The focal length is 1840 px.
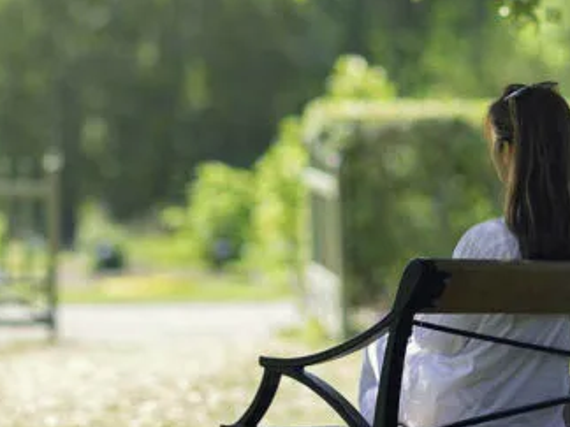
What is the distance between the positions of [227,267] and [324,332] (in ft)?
36.9

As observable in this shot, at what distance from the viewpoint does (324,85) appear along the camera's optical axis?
128 ft

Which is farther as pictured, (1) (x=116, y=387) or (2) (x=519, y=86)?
(1) (x=116, y=387)

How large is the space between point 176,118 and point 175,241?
31.5 ft

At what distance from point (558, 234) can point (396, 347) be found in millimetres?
709

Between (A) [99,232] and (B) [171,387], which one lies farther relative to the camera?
(A) [99,232]

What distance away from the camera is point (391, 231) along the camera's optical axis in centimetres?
1349

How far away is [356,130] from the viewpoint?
13.3 metres

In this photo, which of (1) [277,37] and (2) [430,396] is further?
(1) [277,37]

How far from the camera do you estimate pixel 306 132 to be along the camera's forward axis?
1472 centimetres

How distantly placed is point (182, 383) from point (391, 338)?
6.04 metres

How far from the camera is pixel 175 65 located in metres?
38.9

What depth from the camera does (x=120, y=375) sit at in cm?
1139

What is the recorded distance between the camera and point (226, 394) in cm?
1027

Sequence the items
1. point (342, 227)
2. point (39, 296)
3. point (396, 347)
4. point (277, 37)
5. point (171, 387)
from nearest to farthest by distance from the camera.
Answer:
point (396, 347), point (171, 387), point (342, 227), point (39, 296), point (277, 37)

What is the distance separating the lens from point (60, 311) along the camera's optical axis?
17653 mm

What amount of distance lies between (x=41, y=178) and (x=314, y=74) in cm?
686

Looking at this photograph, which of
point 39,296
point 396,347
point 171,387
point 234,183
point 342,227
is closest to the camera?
point 396,347

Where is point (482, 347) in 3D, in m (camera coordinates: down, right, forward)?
(0.38, 0.56, 5.20)

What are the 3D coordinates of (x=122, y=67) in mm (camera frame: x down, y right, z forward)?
(-3099, -3452, 39032)

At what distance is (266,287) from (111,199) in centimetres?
1879

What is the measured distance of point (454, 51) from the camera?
3485cm

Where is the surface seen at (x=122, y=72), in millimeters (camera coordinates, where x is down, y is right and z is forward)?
(-2987, -3452, 39030)
